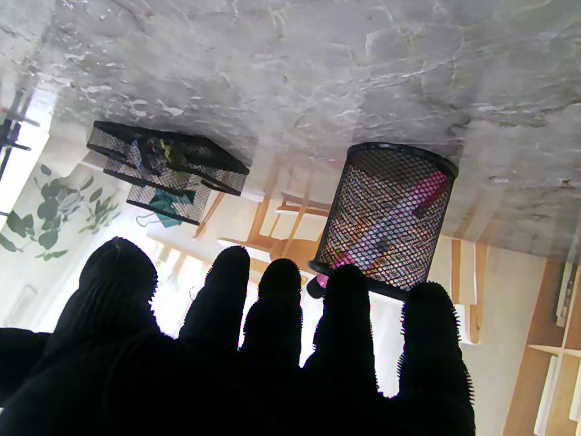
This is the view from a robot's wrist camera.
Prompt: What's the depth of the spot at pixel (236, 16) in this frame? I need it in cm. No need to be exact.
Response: 14 centimeters.

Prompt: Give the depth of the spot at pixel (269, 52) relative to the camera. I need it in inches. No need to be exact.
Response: 6 inches.

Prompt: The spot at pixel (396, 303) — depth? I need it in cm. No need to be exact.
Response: 49 centimeters.

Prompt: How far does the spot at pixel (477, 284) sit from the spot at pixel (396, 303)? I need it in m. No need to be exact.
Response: 0.11 meters.

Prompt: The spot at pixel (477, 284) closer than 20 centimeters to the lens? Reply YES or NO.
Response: NO.

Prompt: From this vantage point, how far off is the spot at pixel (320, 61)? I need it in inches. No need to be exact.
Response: 6 inches.

